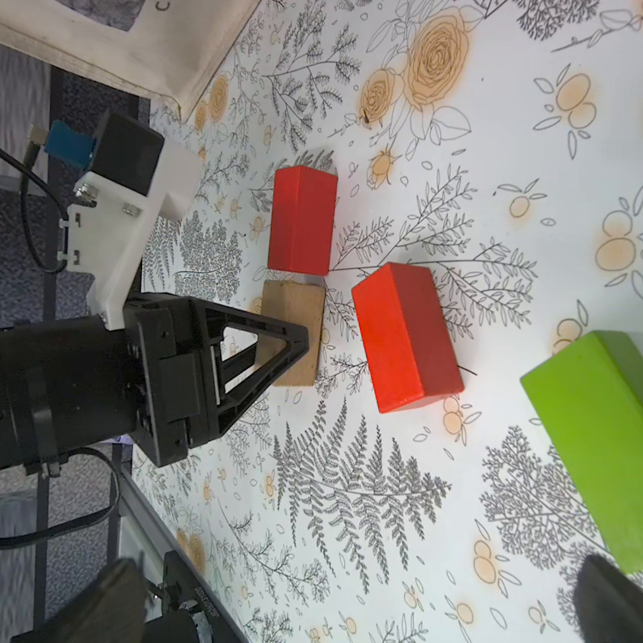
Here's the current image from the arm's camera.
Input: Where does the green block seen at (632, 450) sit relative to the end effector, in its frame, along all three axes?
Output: right: 3.1 inches / up: 0.1 inches / forward: 1.5 inches
